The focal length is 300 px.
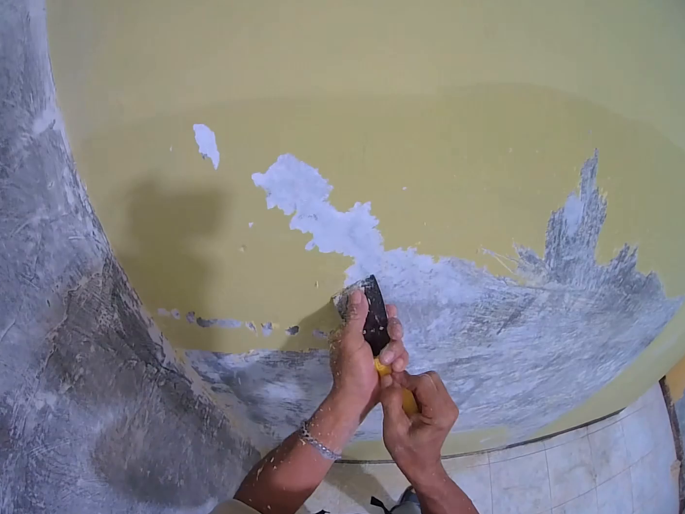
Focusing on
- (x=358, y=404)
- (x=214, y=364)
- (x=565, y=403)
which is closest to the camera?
(x=358, y=404)

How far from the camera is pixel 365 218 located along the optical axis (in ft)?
0.97

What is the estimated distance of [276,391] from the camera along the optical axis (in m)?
0.60

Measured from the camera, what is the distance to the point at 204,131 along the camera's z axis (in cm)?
22.9

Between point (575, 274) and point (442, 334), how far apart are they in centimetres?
22.8

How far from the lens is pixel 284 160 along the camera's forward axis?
25.2 centimetres

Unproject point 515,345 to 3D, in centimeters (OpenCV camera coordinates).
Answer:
(31.6, 16.0, 46.3)

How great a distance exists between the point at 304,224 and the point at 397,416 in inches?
8.70

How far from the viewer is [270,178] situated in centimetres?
26.5

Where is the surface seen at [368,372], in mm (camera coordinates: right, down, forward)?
(29, 124, 305)

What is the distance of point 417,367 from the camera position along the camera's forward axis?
0.50 meters

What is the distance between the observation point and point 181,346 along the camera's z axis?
49.1cm

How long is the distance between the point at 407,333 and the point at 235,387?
1.396 feet

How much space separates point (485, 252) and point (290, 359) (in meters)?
0.36

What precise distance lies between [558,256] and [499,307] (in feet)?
0.38

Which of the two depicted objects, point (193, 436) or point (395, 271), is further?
point (193, 436)

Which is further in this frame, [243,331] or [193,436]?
[193,436]

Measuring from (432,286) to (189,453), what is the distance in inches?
25.56

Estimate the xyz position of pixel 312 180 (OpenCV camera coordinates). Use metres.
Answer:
(-0.027, -0.069, 0.266)

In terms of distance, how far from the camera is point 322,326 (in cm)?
42.4

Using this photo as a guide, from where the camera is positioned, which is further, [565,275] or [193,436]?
[193,436]

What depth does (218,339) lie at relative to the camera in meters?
0.47

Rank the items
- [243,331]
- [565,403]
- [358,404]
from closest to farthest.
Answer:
1. [358,404]
2. [243,331]
3. [565,403]
